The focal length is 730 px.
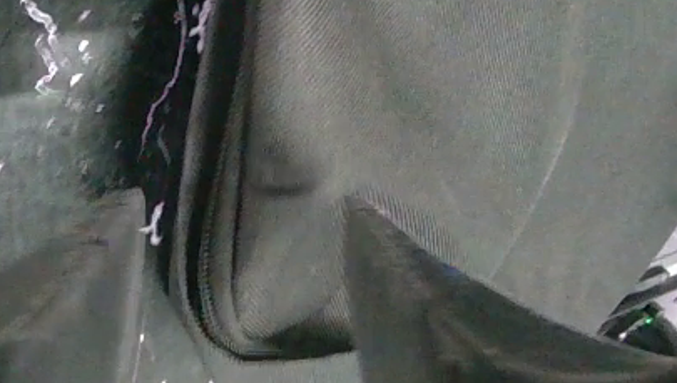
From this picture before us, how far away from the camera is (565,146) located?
0.266 m

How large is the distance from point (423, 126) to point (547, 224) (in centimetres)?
11.5

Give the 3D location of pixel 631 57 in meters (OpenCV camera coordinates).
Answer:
(0.099, -0.046, 0.257)

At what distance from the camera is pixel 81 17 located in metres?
0.154

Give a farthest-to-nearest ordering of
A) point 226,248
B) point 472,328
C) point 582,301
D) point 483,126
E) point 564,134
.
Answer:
point 582,301, point 564,134, point 483,126, point 226,248, point 472,328

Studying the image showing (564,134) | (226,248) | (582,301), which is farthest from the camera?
(582,301)

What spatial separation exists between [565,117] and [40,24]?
0.174 metres

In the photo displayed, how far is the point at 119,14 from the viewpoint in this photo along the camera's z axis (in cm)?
15.9

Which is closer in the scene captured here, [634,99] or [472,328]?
[472,328]

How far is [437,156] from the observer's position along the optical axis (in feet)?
0.681

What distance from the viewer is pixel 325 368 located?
8.45 inches

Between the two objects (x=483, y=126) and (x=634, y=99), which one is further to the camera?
(x=634, y=99)

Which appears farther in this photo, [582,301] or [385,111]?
[582,301]

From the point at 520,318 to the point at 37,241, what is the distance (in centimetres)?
14.3

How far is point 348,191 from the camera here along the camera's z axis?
0.186m

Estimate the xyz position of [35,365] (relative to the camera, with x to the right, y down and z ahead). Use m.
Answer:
(-0.033, 0.019, 0.076)

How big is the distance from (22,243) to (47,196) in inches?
0.64

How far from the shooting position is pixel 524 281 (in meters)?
0.302

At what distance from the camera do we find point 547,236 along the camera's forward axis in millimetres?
297

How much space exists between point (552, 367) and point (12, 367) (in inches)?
1.98

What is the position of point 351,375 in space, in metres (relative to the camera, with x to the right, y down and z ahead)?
(0.003, 0.055, 0.226)

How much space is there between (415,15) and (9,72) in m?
0.097

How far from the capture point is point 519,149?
9.26 inches
